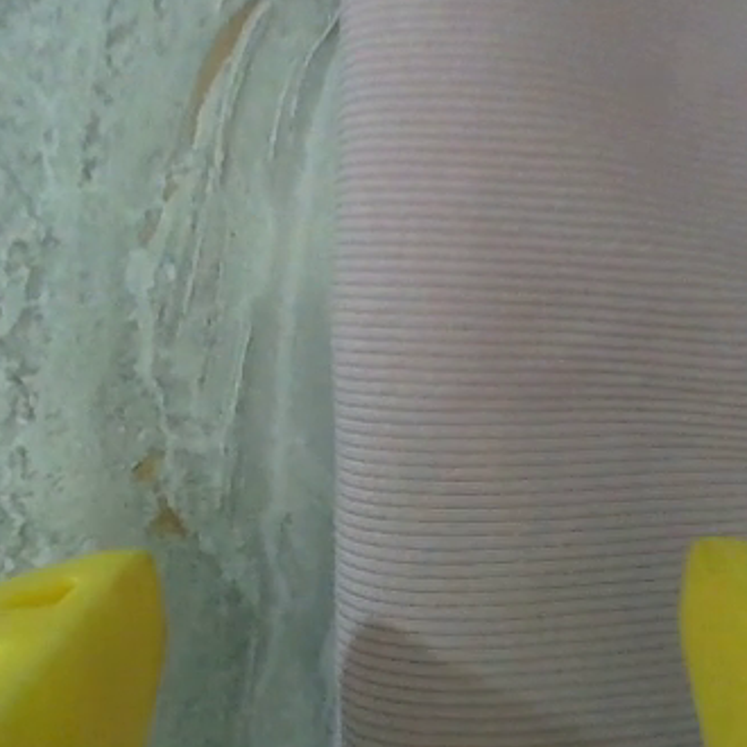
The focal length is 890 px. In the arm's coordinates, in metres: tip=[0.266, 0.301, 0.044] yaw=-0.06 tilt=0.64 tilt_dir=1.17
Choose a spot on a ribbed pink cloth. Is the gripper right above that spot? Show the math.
Ribbed pink cloth: at (739, 200)
Going straight down, the gripper lands at: (391, 560)
Gap right in the image ≈ 0.055 m
Gap up in the image ≈ 0.047 m
Image right, in the arm's axes = (cos(yaw), sin(yaw)) = (cos(-0.06), sin(-0.06)) = (0.998, -0.060)
Image up, in the arm's axes = (-sin(yaw), cos(yaw)) = (0.060, 0.998)
Move = gap right · image right + gap up · image up = 0.055 · (0.998, -0.060) + 0.047 · (0.060, 0.998) = (0.058, 0.044) m
Target = tip + move = (0.266, 0.301) + (0.058, 0.044) = (0.324, 0.345) m
Distance to move = √(0.058² + 0.044²) = 0.073 m
Lined up (within 0.02 m)? 0.073 ≥ 0.02, so no
